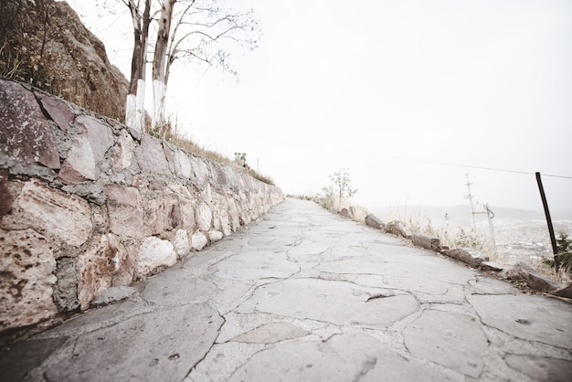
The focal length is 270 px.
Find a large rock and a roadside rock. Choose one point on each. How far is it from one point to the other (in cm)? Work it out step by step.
Large rock: pixel (54, 213), depth ≈ 118.1 cm
Roadside rock: pixel (533, 279), depth ≈ 147.3 cm
Gap across the image ≈ 237.6 cm
Depth gap = 147.3 − 118.1 = 29.2 cm
Distance = √(gap across the image² + depth gap²) = √(237.6² + 29.2²) = 239.4 cm
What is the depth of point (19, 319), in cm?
106.3
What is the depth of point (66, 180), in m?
1.241
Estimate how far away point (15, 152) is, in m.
1.096
